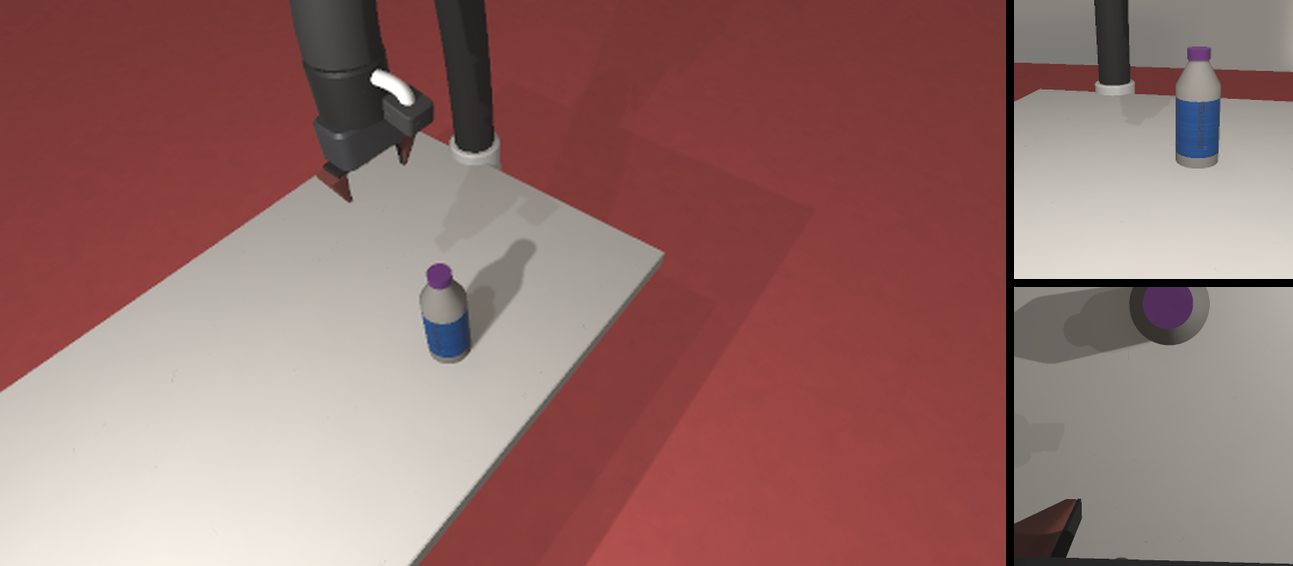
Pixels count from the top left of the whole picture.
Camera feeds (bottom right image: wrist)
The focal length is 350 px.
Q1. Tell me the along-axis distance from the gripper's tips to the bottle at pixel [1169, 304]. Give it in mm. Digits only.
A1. 112

